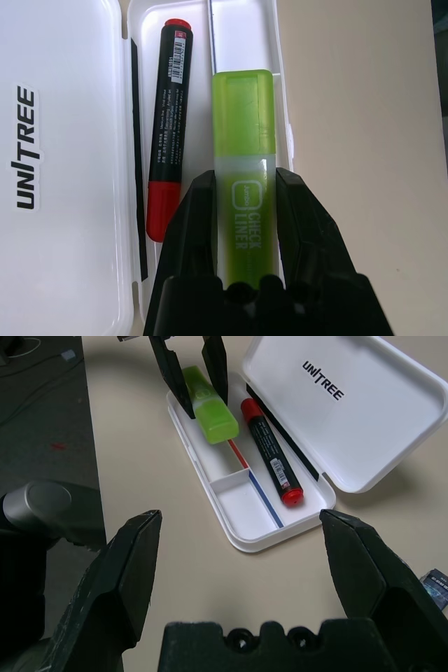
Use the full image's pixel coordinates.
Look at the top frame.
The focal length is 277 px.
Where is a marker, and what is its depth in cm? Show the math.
Pixel: (166, 133)
Opposite edges: (160, 241), (178, 19)
Size in pixels = √((178 - 160)² + (241 - 19)²) = 223 px
True size ≈ 12.4 cm
Distance = focal length × true size / size in pixels = 277 × 12.4 / 223 = 15.4 cm
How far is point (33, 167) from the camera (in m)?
0.120
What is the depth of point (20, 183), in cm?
11.5
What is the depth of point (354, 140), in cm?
15.9
